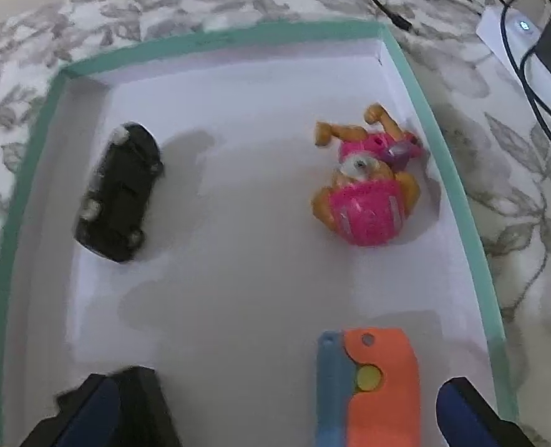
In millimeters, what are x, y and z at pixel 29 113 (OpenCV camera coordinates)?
(-192, -93, 250)

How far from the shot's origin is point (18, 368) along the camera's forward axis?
0.498 feet

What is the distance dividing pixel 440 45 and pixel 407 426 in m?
0.277

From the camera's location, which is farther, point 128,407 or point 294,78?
point 294,78

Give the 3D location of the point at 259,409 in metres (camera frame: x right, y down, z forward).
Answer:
(-0.007, 0.078, 0.148)

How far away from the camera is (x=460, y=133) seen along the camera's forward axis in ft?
0.724

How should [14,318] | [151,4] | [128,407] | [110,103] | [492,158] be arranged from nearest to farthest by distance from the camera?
[128,407] → [14,318] → [492,158] → [110,103] → [151,4]

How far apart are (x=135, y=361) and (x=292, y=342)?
73 mm

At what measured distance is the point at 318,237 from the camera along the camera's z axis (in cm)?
18.5

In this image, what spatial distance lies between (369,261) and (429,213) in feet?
0.146

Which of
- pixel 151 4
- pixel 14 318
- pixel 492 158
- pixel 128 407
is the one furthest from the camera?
pixel 151 4

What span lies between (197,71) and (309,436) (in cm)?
23.2

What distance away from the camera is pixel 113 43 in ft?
0.917

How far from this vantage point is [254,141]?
21.5 cm

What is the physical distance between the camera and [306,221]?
18.9cm

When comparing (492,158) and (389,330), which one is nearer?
(389,330)

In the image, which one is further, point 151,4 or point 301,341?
point 151,4

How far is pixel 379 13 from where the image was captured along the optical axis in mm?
289

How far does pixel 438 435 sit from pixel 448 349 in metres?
0.040

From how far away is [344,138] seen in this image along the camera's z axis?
0.180 metres

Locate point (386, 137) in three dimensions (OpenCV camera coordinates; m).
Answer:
(0.055, -0.044, 0.183)

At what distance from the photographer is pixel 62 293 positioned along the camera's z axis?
0.176 metres

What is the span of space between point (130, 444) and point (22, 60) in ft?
1.178
